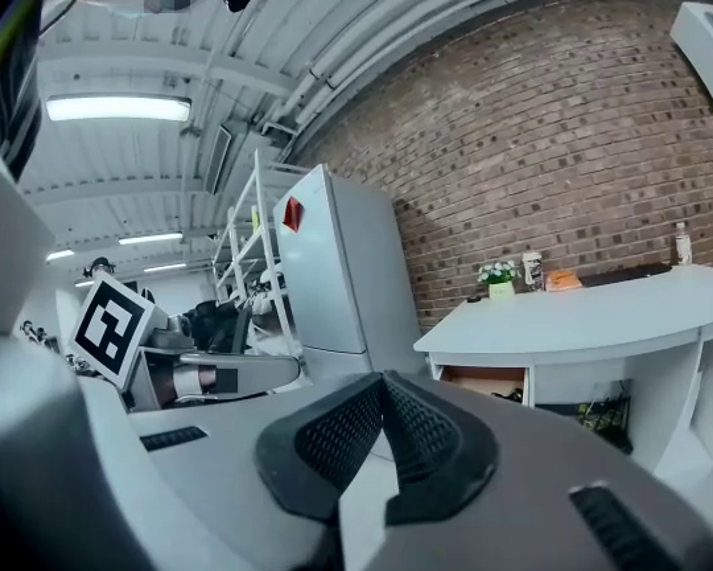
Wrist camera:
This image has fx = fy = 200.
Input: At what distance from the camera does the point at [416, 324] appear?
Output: Close to 116.3 centimeters.
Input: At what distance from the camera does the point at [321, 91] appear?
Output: Close to 113.7 centimeters.
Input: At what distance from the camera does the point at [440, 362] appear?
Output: Close to 59.9 centimeters.
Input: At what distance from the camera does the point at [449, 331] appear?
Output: Close to 64.0 centimeters.
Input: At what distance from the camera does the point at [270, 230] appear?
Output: Close to 121.9 centimeters.
